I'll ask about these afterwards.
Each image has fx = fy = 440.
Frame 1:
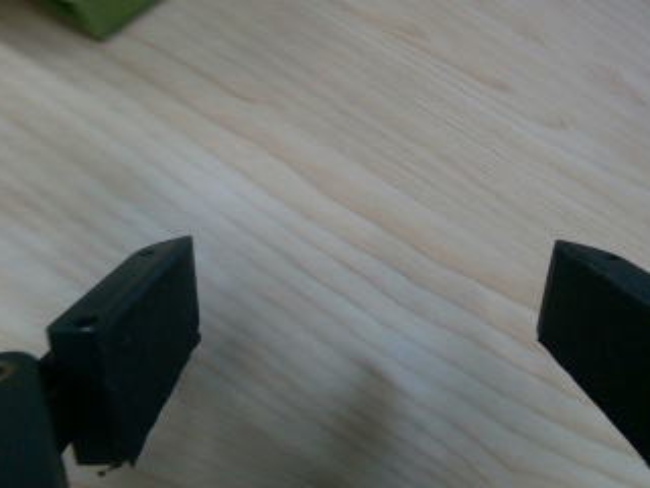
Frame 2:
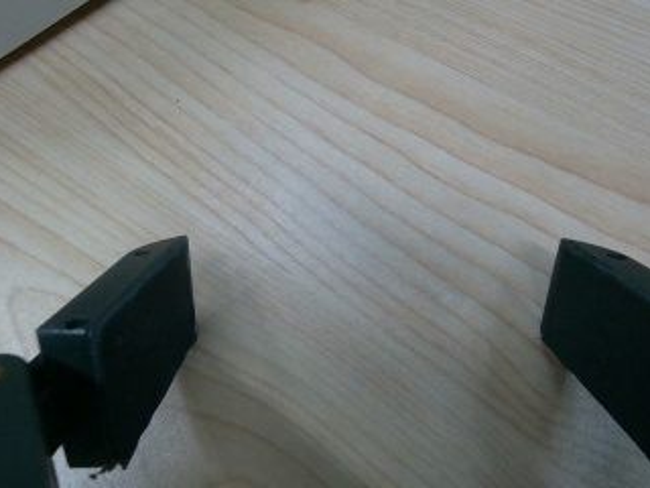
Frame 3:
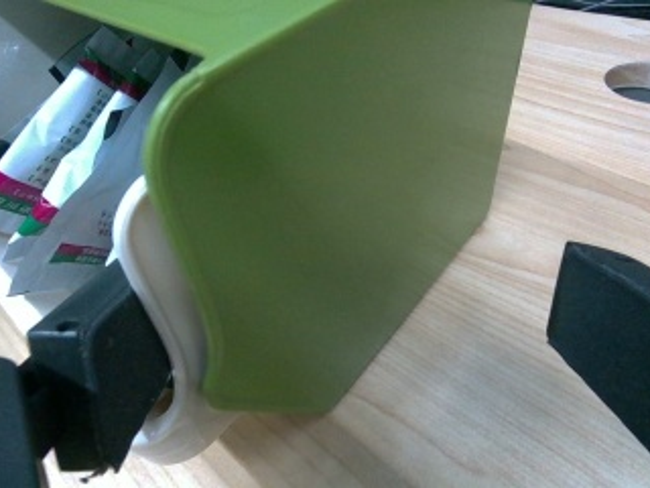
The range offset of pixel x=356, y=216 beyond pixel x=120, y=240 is 4 centimeters.
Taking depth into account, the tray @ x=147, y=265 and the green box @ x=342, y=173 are 4 centimeters apart.
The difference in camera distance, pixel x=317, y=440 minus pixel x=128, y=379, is 8 centimeters.
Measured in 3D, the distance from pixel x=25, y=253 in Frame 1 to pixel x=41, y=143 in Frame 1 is 3 centimeters.
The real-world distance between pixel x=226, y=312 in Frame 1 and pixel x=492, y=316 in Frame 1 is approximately 9 centimeters.
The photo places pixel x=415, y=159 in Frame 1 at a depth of 17 centimeters.
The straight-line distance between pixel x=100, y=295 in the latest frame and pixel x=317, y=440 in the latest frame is 11 centimeters.
